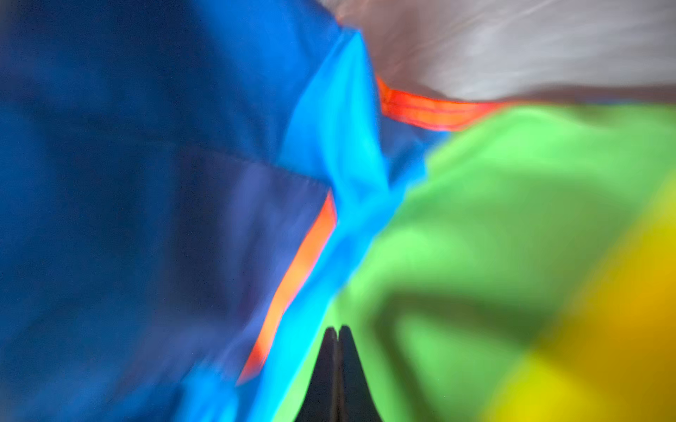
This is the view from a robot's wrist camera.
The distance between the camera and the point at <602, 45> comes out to 7.7 cm.
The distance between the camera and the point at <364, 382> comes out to 6.6 cm.
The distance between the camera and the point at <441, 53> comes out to 11.4 cm.
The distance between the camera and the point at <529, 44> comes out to 9.1 cm.
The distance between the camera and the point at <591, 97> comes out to 7.6 cm.
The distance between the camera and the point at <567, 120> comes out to 7.6 cm.
